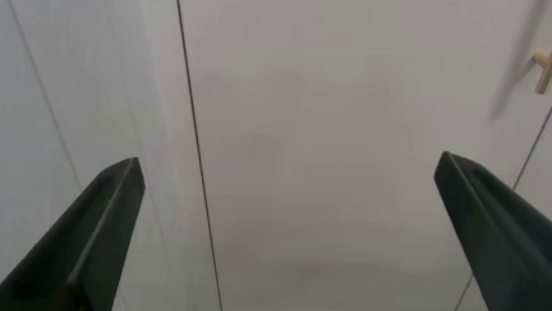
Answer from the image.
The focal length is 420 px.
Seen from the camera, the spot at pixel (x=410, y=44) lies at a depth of 502 millimetres.
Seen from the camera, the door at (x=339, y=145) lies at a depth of 578 millimetres.
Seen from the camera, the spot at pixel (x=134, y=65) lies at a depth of 455 millimetres.
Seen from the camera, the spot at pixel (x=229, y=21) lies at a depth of 479 millimetres.
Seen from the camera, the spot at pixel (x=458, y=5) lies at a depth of 481 millimetres.
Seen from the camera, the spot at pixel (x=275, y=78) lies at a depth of 519 millimetres.
